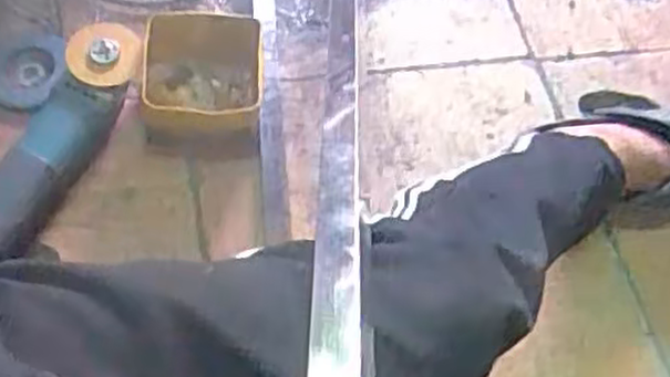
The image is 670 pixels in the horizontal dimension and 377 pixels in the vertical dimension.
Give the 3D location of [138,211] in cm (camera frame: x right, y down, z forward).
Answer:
(-19.0, 2.3, 79.5)

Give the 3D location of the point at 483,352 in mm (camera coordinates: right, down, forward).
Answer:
(80, 90, 486)

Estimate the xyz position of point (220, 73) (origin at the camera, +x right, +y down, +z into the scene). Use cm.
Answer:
(-11.8, -11.9, 84.7)

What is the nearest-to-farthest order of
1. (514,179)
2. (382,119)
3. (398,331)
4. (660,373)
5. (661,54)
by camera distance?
(398,331), (514,179), (660,373), (382,119), (661,54)

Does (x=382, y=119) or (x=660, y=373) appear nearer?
(x=660, y=373)

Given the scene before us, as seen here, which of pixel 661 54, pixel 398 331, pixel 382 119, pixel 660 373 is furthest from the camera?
pixel 661 54

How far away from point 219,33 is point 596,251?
1.398ft

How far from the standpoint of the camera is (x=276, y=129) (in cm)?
83.0

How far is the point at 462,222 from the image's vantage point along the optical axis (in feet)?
1.831

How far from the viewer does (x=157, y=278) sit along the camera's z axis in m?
0.431

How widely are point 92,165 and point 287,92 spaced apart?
22.0cm

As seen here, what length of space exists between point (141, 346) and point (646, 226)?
64.5cm

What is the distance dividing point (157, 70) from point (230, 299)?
47.1cm

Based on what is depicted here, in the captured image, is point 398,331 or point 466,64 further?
point 466,64

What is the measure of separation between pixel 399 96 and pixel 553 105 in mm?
172

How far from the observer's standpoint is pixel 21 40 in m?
0.858

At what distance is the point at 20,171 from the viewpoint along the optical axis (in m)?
0.734

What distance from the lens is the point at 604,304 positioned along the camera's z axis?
0.828 m

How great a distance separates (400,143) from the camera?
0.883 metres

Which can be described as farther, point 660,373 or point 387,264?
point 660,373

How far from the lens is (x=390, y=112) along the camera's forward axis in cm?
89.8

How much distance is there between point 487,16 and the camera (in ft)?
3.238

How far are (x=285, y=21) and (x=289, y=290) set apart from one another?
1.841ft
